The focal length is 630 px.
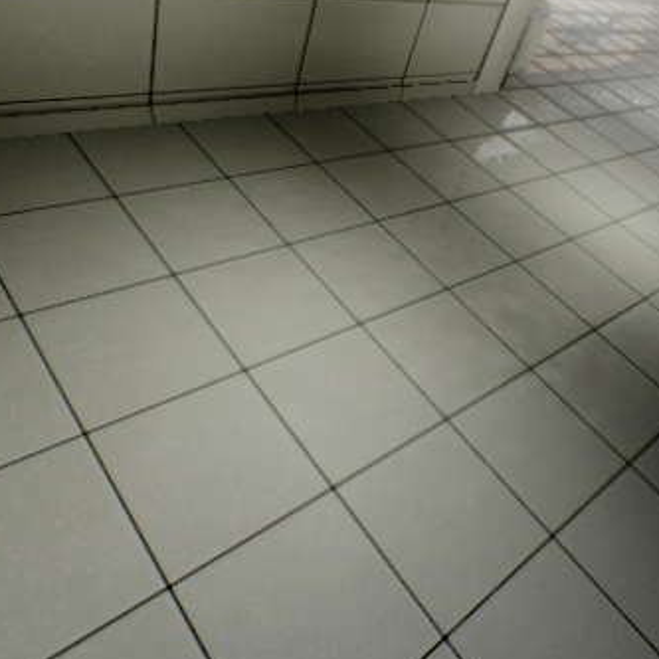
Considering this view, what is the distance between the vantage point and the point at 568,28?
6.35 m

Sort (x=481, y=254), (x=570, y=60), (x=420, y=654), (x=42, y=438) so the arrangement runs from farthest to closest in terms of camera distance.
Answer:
(x=570, y=60)
(x=481, y=254)
(x=42, y=438)
(x=420, y=654)

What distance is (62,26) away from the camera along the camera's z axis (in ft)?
8.38

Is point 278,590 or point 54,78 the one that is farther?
point 54,78

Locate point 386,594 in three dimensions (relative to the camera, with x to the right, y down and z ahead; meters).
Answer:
(0.17, 0.70, 1.77)

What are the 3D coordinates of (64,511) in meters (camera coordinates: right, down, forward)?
(-0.65, 0.44, 1.76)

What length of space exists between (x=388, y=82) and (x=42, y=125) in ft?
6.50

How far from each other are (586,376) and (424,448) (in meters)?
0.87

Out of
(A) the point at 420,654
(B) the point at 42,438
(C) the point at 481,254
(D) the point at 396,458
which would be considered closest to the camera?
(A) the point at 420,654

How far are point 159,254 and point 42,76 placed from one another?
3.04 feet

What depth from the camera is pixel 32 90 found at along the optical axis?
2.68m

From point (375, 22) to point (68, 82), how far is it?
5.38 ft

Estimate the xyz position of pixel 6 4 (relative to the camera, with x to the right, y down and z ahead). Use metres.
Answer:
(-1.16, -1.20, 2.40)

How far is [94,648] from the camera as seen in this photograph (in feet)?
5.16

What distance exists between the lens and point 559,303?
283 centimetres

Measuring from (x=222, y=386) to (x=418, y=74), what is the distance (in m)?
2.70

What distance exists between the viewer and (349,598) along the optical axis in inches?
68.7

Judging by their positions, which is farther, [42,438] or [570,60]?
[570,60]

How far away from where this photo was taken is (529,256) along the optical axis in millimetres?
3048

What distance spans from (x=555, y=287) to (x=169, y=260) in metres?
1.73

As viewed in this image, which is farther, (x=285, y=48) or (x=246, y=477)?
(x=285, y=48)

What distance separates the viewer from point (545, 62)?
5.30 meters

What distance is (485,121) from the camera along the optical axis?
4058mm
